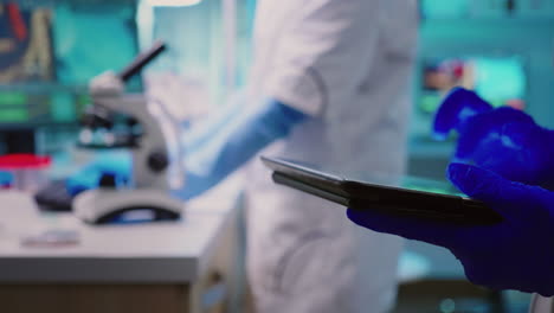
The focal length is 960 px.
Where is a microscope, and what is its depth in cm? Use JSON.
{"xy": [142, 144], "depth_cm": 169.9}
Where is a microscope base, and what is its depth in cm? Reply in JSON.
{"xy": [124, 203], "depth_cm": 165.6}
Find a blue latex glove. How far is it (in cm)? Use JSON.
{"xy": [236, 144], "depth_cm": 169.0}
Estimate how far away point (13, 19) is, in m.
2.137
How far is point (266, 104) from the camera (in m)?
1.643
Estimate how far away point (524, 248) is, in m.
0.995
